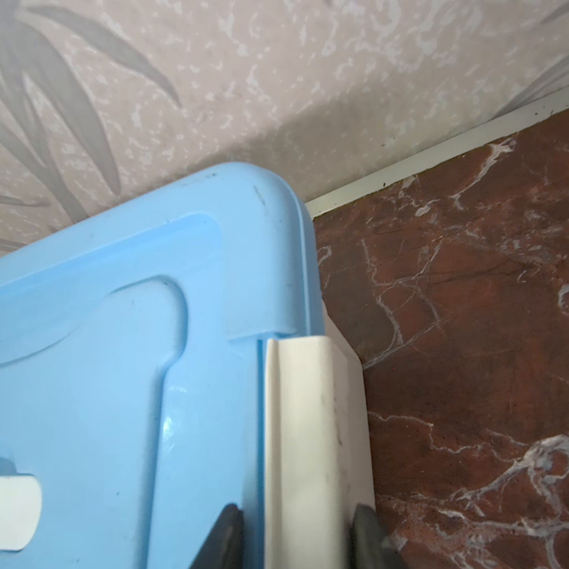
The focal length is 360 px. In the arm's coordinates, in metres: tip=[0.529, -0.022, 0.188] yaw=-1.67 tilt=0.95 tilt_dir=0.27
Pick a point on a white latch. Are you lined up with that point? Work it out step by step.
White latch: pixel (310, 416)
Where the gripper would land, going straight down: (289, 521)
Gap right in the picture: about 0.009 m
Gap up in the picture: about 0.024 m
Picture right, in the arm's axes = (cos(yaw), sin(yaw)) = (cos(-1.67), sin(-1.67)) = (-0.099, -0.995)
Picture up, in the arm's axes = (-sin(yaw), cos(yaw)) = (0.995, -0.099)
Move = gap right * picture right + gap up * picture up = 0.009 * (-0.099, -0.995) + 0.024 * (0.995, -0.099) = (0.023, -0.011) m
Target = tip + move = (0.529, -0.022) + (0.023, -0.011) = (0.552, -0.033) m
Length of the move = sqrt(0.023^2 + (-0.011)^2) = 0.025 m
Lined up (within 0.02 m)? 0.025 >= 0.02, so no
